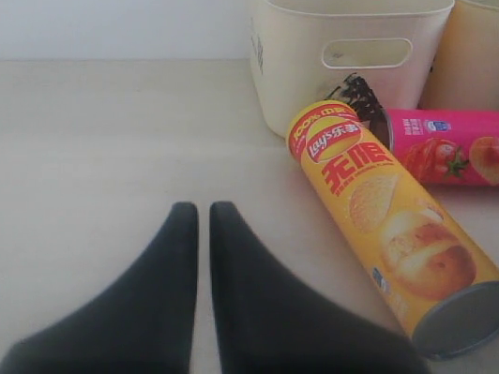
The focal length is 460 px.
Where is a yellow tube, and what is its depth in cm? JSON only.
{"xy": [385, 224], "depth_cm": 31.1}
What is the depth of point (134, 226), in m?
0.399
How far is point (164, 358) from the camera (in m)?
0.051
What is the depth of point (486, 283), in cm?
25.6
